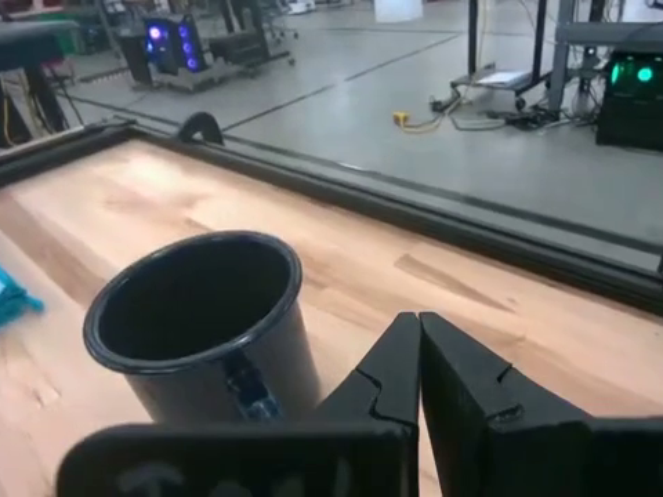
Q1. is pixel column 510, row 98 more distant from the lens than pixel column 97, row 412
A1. yes

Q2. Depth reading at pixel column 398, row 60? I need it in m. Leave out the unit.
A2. 4.44

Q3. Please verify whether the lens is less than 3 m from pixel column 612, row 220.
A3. yes

